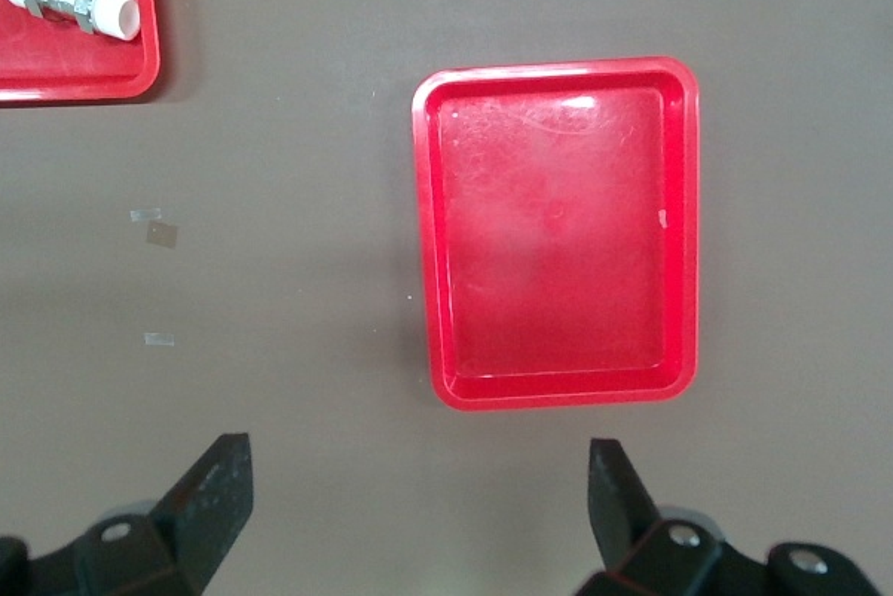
[request] If the end effector should aim straight at the red tray at x=557, y=171, what in-plane move is needed? Roughly is fine.
[reply] Right by 11cm / up by 8cm.
[request] What's the approach distance from the fingertips to the red tray at x=557, y=171? Roughly is fine.
[reply] Approx. 41cm.
